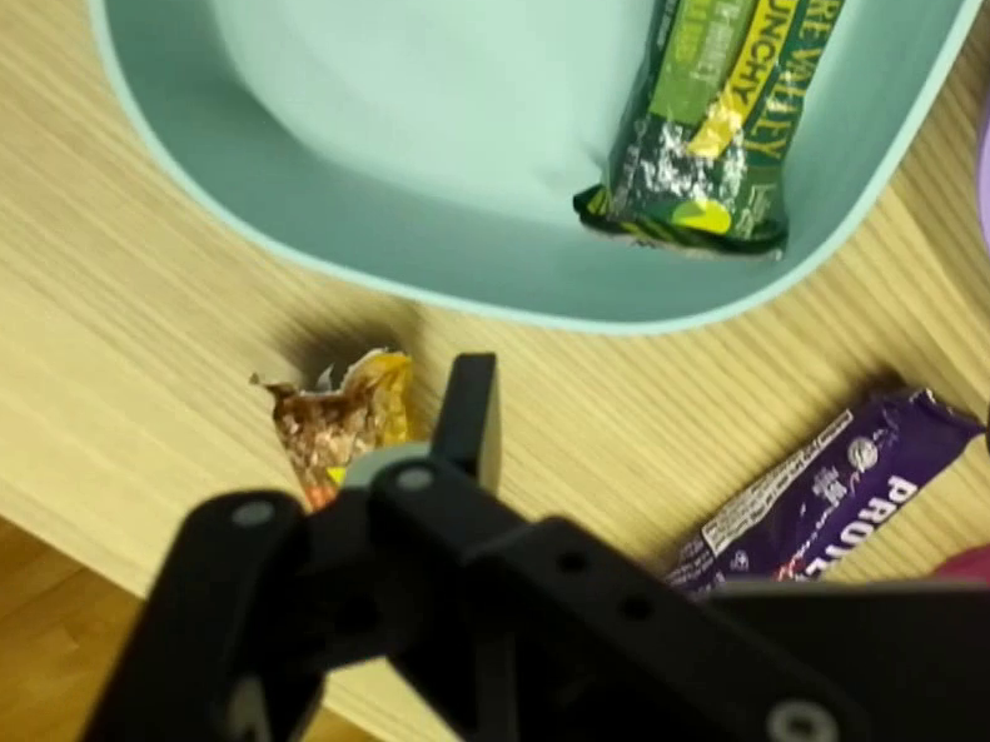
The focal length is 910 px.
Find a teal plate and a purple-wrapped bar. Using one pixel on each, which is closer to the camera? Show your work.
Teal plate: at (373, 1), depth ~ 22.7 cm
Purple-wrapped bar: at (812, 508), depth ~ 28.1 cm
Compare the depths: 22.7 < 28.1
Closer to the camera: teal plate
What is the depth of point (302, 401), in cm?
27.4
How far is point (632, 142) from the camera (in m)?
0.219
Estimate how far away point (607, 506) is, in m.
0.318
